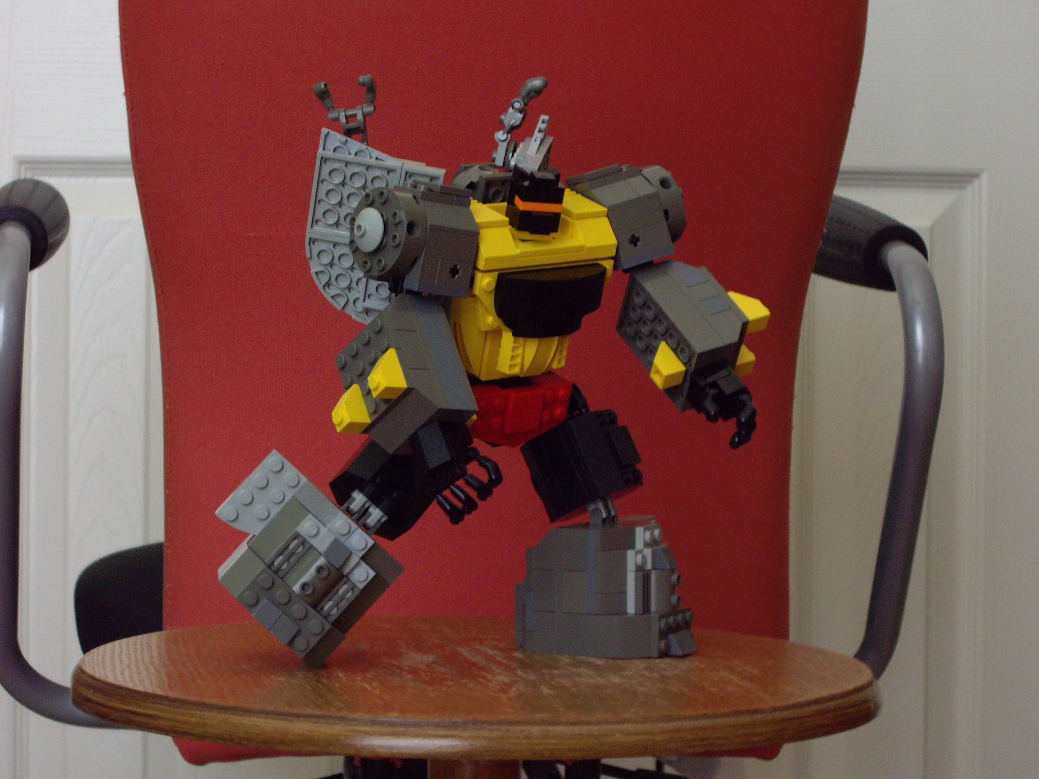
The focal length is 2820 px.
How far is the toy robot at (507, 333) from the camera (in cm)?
104.0
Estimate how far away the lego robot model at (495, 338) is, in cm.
104.0
